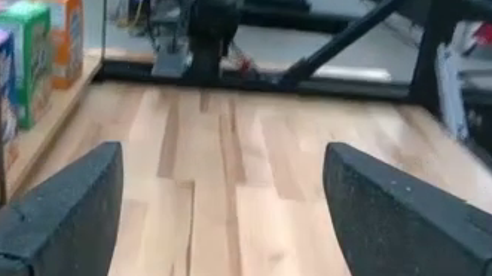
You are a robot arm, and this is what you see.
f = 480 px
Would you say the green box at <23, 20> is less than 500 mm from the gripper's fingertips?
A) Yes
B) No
A
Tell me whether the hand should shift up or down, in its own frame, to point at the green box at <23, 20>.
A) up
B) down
B
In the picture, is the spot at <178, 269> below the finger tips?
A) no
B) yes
B
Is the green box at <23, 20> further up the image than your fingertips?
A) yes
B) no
A
